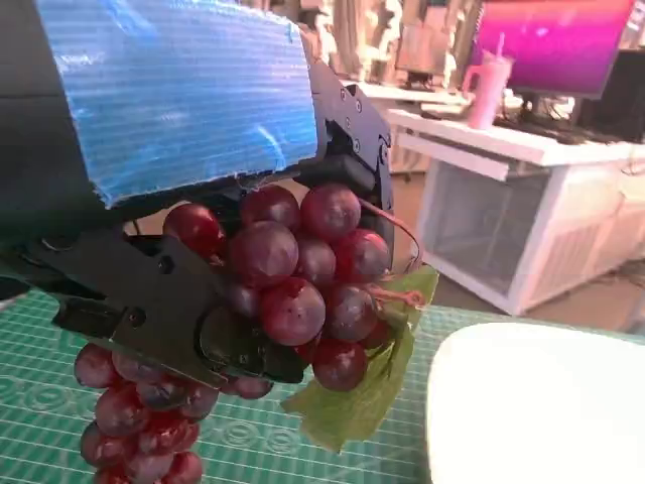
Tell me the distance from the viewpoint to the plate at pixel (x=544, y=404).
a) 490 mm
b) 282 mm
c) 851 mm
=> b
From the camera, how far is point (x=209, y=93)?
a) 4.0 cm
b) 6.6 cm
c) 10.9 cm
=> b
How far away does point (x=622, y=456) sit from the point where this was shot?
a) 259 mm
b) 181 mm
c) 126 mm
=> a
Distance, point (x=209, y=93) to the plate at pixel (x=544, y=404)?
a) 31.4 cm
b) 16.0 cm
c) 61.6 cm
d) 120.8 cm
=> a
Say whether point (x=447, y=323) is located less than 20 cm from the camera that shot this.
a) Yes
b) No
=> b
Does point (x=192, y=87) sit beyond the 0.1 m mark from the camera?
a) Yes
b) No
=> b
